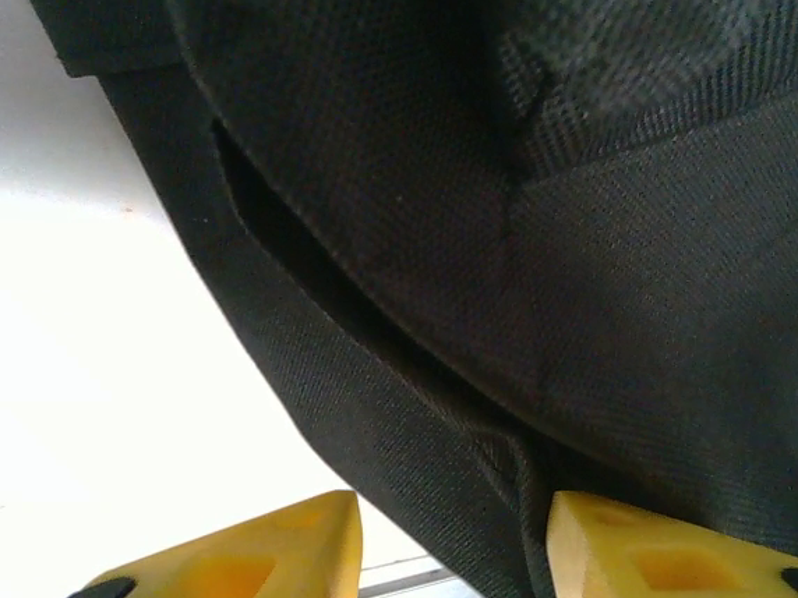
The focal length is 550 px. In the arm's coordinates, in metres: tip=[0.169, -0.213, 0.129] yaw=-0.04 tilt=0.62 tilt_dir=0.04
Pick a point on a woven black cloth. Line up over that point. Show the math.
Woven black cloth: pixel (535, 236)
Spot straight below the gripper: (456, 515)
Error right in the image ≈ 0.012 m
Error up in the image ≈ 0.048 m
Image right, in the arm's axes = (cos(yaw), sin(yaw)) = (cos(-0.04), sin(-0.04)) = (0.999, -0.040)
Image up, in the arm's axes = (-sin(yaw), cos(yaw)) = (0.040, 0.999)
Move = error right * image right + error up * image up = 0.012 * (0.999, -0.040) + 0.048 * (0.040, 0.999) = (0.014, 0.047) m
New position = tip + move = (0.169, -0.213) + (0.014, 0.047) = (0.183, -0.166) m
Length of the move = sqrt(0.014^2 + 0.047^2) = 0.049 m
Lined up to begin with (within 0.02 m)? 0.049 >= 0.02, so no
